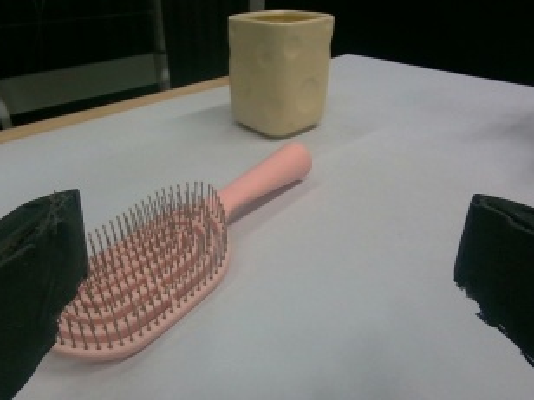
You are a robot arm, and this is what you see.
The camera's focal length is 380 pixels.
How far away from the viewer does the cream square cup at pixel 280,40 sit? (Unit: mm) 326 mm
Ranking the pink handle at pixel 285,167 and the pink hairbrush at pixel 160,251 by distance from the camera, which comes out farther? the pink handle
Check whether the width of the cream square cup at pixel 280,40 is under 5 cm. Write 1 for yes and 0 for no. 0
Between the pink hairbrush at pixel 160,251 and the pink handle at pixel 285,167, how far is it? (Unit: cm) 11.8 cm
